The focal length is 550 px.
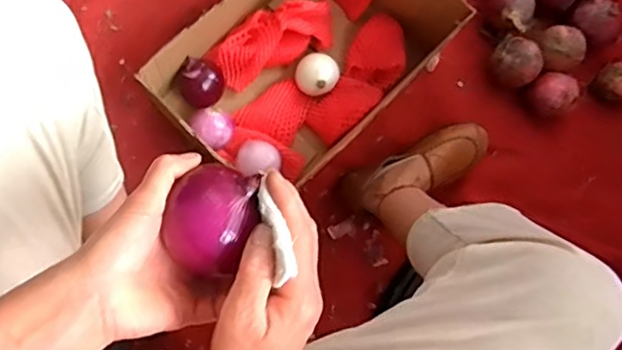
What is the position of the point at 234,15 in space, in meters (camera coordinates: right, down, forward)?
(-0.120, -0.245, 0.825)

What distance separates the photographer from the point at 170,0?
0.885 meters

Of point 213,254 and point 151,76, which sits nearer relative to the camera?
point 213,254

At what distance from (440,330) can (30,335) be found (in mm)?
309

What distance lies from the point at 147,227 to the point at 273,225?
77 mm

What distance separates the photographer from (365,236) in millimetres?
882

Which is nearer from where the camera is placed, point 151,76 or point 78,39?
point 78,39

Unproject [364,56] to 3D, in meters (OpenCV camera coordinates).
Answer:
(0.079, -0.188, 0.886)

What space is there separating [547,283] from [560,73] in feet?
1.833

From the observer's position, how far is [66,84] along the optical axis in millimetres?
458

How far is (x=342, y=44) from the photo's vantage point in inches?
36.30

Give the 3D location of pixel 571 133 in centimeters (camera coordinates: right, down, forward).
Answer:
(41.3, -7.2, 98.8)

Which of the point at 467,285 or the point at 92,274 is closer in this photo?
the point at 92,274

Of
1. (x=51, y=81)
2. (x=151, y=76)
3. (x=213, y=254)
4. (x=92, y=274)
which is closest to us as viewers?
(x=92, y=274)

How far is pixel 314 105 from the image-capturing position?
0.889 m

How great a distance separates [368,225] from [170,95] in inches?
14.63

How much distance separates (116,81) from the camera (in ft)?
2.768

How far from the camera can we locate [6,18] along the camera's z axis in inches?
17.06

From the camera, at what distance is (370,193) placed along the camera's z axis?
2.640 feet

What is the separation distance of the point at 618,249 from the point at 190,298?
773mm

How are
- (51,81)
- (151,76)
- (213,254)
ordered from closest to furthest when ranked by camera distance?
(213,254) < (51,81) < (151,76)

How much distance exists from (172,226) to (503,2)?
0.758m

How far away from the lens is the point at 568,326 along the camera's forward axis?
1.473 feet
